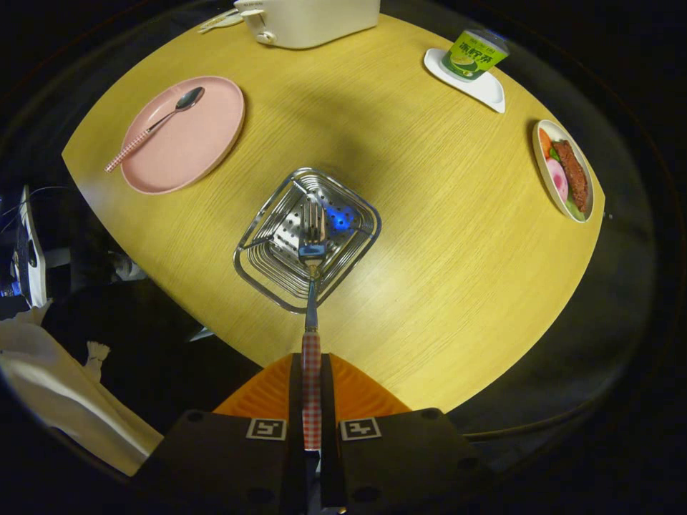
Question: Estimate the true distance between pixel [244, 200] and the pink plate located at [194, 143]. (Unit: centimeters)
It may not be in the frame, in which case answer 'n/a'.
Answer: Just about 12.1 cm.

Question: depth of pixel [267, 234]
(Unit: centimeters)
Answer: About 23.0 cm from the camera.

Question: Straight-line distance, pixel [295, 132] to pixel [419, 318]? (Unit: centimeters)
Answer: 29.0 cm or so.

Question: What's the camera depth reading for the spoon? (Unit: centimeters)
It may not be in the frame, in which case answer 'n/a'.
Answer: Approximately 20.3 cm.

Question: At which pixel can you see the round wooden table, and how far away, in centimeters? It may not be in the frame, in which case answer 'n/a'.
Answer: [437, 214], 24.7 cm

